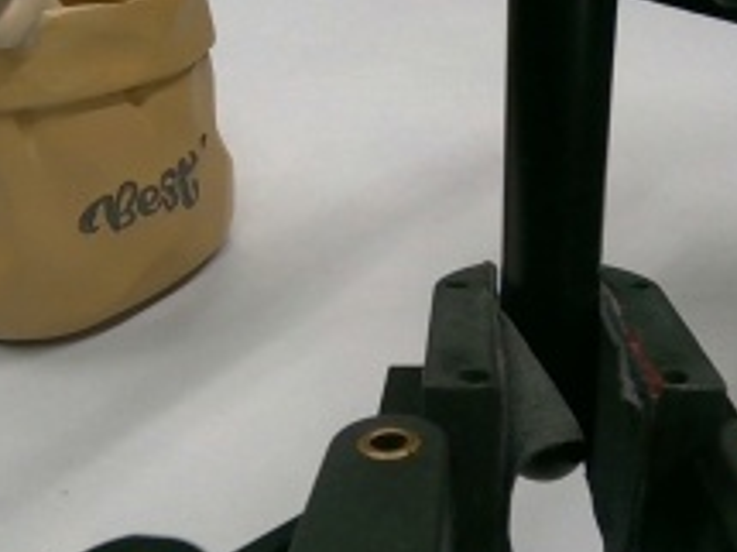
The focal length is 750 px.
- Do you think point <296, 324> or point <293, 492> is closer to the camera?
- Looks like point <293, 492>.
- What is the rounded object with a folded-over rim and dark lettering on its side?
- It is a tan, sack-shaped container, like a plant pot.
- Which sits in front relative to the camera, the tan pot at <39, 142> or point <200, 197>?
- That's the tan pot at <39, 142>.
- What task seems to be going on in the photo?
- Gripping a black pole
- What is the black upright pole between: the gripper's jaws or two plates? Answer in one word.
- Jaws
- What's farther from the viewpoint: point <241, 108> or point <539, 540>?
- Point <241, 108> is the more distant one.
